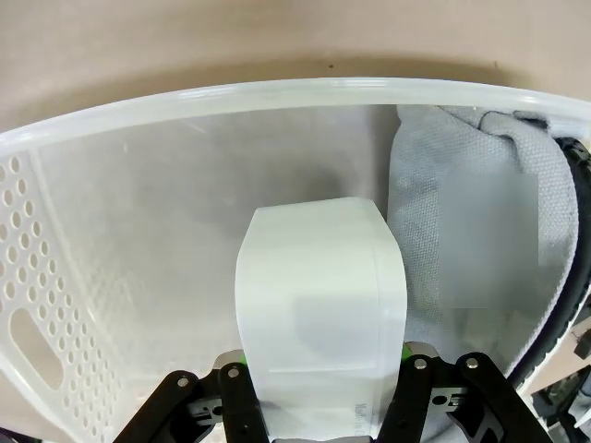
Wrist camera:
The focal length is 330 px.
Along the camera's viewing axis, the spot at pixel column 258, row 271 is 8.9 cm out.
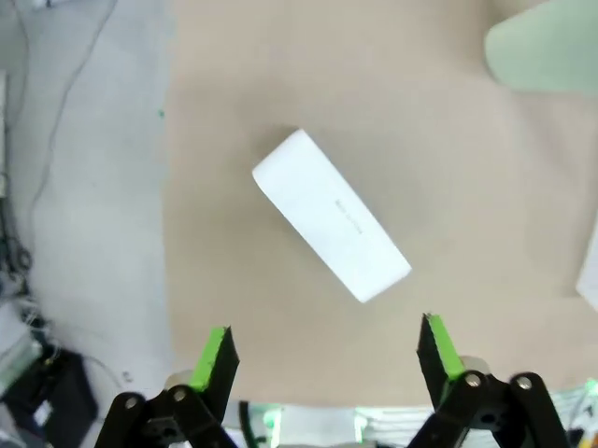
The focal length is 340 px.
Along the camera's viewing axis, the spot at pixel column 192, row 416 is 8.3 cm out.
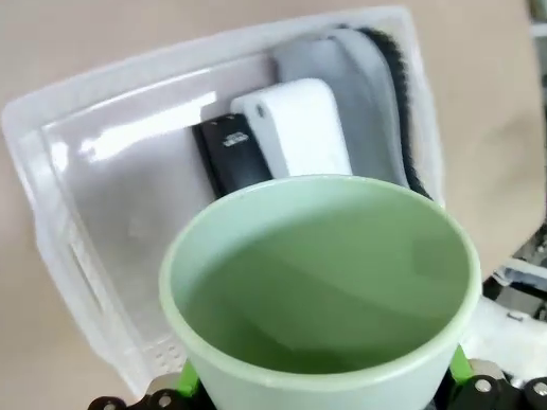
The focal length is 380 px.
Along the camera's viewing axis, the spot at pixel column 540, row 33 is 122.1 cm out.
